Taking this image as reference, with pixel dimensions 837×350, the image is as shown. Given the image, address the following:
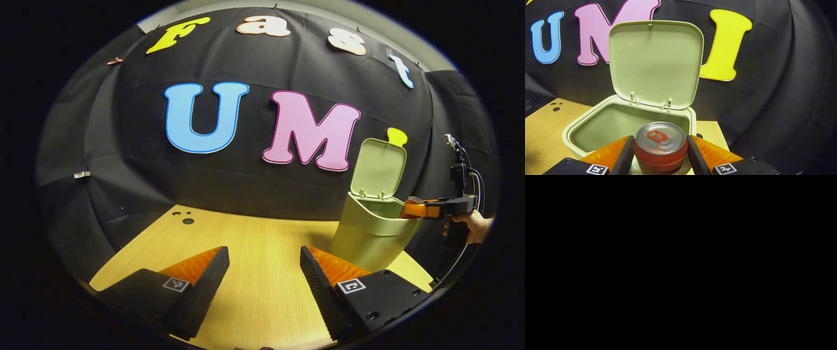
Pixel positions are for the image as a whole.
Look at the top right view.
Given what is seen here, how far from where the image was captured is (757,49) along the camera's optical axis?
1.283 feet

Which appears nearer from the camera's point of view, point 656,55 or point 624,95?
point 656,55

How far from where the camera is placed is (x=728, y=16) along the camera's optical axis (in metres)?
0.322

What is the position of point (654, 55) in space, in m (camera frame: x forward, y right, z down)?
(0.220, -0.048, -0.068)

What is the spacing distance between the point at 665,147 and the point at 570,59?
22.99 inches

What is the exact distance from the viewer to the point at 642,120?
1.022 ft

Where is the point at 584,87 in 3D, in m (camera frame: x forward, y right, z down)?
(0.478, -0.478, 0.000)

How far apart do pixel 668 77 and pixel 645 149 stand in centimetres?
16.4

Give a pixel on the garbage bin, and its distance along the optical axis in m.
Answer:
(574,136), 0.134 m

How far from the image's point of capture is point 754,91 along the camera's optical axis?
497 millimetres

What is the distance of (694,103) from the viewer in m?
0.541

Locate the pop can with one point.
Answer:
(660,147)

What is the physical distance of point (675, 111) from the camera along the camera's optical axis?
10.37 inches

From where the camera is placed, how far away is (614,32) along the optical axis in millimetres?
201

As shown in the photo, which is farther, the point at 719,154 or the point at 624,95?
the point at 624,95

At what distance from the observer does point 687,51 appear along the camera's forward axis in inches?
8.22

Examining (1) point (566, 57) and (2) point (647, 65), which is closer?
(2) point (647, 65)

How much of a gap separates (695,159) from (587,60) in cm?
53.2

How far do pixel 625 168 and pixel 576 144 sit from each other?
0.461 ft
